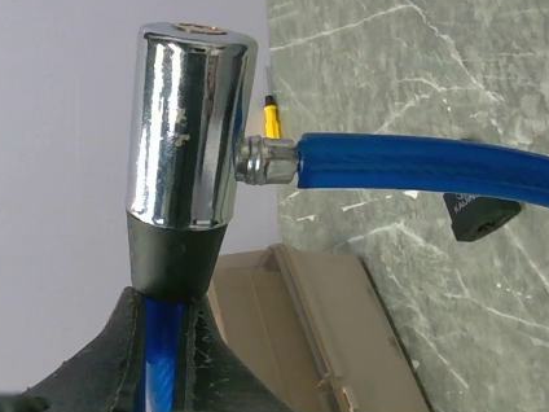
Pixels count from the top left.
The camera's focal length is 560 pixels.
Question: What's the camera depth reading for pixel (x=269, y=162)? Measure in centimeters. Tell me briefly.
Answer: From the lens, pixel (x=269, y=162) is about 12.2 centimetres away.

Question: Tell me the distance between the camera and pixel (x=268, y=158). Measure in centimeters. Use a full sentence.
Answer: The estimated depth of pixel (x=268, y=158) from the camera is 12.1 centimetres.

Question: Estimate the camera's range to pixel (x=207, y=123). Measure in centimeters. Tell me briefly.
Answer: The camera sees pixel (x=207, y=123) at a depth of 11.1 centimetres.

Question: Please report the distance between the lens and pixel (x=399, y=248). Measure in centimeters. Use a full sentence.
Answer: From the look of it, pixel (x=399, y=248) is 62.3 centimetres from the camera.

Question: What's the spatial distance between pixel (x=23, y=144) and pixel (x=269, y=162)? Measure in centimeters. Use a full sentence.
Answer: A straight line from pixel (x=23, y=144) to pixel (x=269, y=162) would be 66.2 centimetres long.

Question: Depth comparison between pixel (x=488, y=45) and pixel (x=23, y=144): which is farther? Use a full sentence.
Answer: Of pixel (x=488, y=45) and pixel (x=23, y=144), the more remote from the camera is pixel (x=23, y=144).

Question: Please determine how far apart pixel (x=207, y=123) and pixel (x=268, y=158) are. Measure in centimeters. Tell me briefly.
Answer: Straight-line distance, pixel (x=207, y=123) to pixel (x=268, y=158): 1.7 centimetres.

